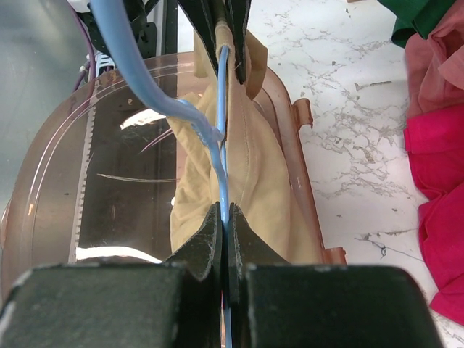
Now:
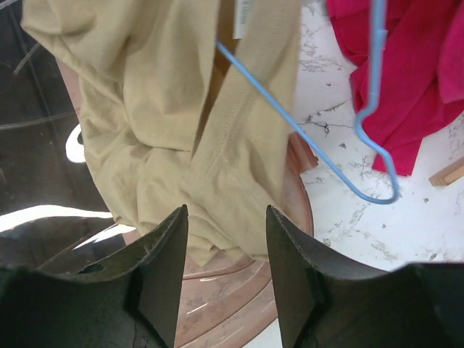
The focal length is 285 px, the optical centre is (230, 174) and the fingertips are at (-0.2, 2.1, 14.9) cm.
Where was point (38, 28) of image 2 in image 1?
[175, 119]
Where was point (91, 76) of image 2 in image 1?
[196, 158]
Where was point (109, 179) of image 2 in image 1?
[181, 238]
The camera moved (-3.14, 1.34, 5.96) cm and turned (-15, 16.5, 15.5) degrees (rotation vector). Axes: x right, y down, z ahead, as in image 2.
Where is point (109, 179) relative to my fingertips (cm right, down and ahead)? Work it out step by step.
Match in image 1: (181, 238)
Lens distortion: small
Corrected for the turn = (181, 238) rotated by (15, -16.5, -15.5) degrees = (104, 188)
Parallax in y = 188 - 179 = 9 px, too small to triangulate
Estimated depth ≈ 27.9 cm
Right of the camera ≈ -12.0 cm
Down from the camera ≈ 0.5 cm
Offset = (right, down, depth) - fingertips = (-12.0, 0.5, 27.9) - (-0.2, 2.1, 14.9) = (-11.8, -1.6, 13.0) cm
Would closing now pinch that exact spot? no
